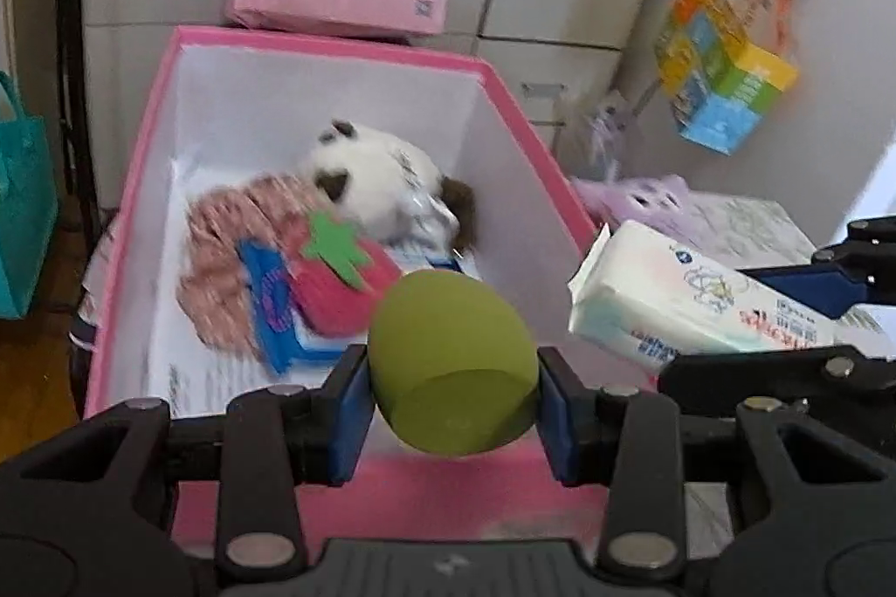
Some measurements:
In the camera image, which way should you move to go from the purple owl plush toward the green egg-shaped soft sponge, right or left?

left

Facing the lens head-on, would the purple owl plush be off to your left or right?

left

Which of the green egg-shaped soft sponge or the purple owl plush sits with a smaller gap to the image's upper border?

the purple owl plush

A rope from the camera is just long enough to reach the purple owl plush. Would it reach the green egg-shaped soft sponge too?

yes

